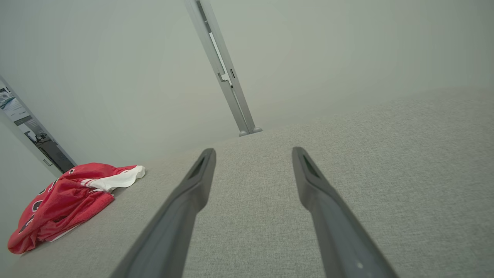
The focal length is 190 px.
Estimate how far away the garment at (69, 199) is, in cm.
41.4
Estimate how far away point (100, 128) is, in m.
0.917
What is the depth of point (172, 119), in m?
0.851
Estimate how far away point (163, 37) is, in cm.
69.0
